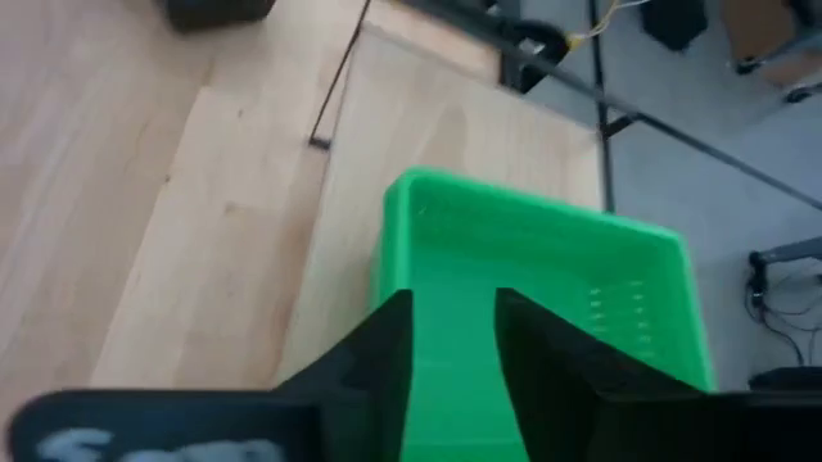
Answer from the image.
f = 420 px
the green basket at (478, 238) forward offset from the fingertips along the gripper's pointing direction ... 8.1 centimetres
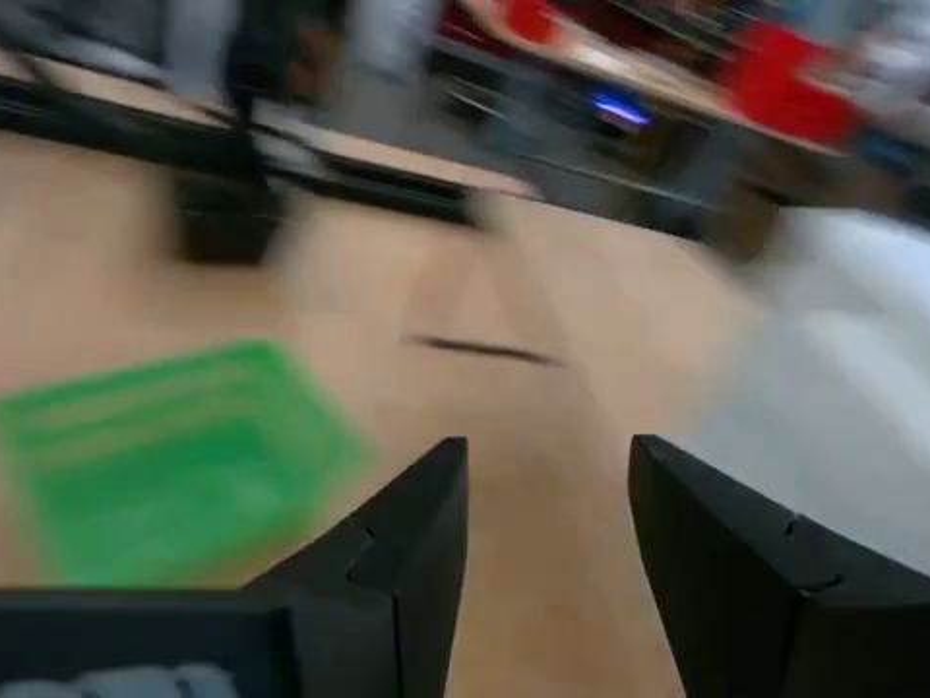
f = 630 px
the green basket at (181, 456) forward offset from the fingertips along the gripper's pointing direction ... 22.0 centimetres
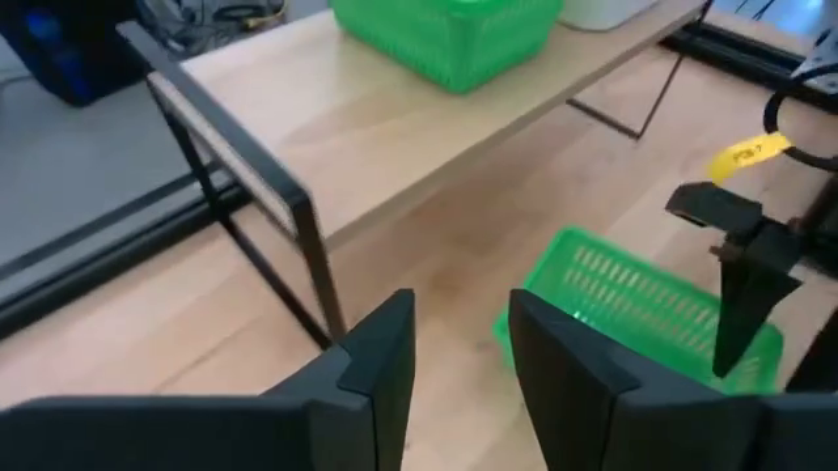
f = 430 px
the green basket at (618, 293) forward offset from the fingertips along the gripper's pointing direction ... 19.1 centimetres
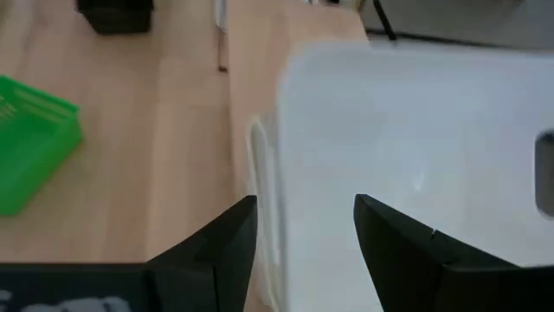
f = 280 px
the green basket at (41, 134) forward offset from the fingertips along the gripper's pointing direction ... 26.4 centimetres
